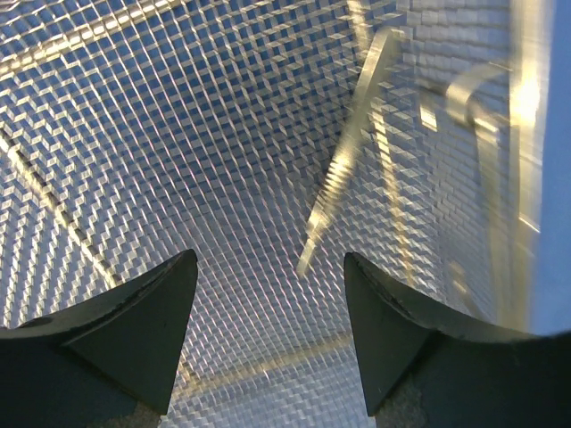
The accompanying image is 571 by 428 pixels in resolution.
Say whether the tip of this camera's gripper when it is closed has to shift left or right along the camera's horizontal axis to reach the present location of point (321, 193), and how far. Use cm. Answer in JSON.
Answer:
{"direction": "right", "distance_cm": 2.4}

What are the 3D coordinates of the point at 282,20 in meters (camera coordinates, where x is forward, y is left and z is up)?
(0.134, 0.000, 0.076)

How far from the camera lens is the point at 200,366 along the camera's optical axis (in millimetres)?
231

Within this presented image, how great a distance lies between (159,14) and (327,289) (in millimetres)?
159

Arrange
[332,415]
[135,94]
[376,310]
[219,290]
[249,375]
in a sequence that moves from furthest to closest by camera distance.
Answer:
[332,415], [249,375], [219,290], [135,94], [376,310]

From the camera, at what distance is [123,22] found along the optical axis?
0.13 metres

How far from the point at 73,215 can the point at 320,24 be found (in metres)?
0.14

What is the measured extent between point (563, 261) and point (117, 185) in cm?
26.4

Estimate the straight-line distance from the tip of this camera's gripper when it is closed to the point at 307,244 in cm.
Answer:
4.5

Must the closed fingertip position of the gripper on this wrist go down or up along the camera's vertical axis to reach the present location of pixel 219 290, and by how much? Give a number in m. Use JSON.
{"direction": "down", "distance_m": 0.024}

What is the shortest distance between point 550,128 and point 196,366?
0.24 m

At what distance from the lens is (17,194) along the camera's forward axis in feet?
0.52

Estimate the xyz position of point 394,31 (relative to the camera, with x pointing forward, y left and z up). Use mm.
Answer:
(140, -45, 75)

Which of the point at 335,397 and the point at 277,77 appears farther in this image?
the point at 335,397

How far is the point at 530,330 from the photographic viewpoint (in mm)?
250

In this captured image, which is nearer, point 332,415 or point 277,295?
point 277,295

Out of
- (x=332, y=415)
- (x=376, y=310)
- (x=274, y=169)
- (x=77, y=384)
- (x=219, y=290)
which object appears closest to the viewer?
(x=77, y=384)

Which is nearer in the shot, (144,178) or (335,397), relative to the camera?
(144,178)

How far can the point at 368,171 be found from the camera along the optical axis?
0.561ft

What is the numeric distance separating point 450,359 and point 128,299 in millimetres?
76

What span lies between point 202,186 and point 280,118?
4.9 centimetres

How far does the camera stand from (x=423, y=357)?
0.07 m

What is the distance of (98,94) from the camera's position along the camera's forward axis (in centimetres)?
14.1

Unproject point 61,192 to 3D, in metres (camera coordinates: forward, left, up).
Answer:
(0.161, 0.103, 0.012)

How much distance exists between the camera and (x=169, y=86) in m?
0.14

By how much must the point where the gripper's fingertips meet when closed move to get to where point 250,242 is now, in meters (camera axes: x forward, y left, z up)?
(0.036, 0.013, 0.004)

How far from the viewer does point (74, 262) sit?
0.18 metres
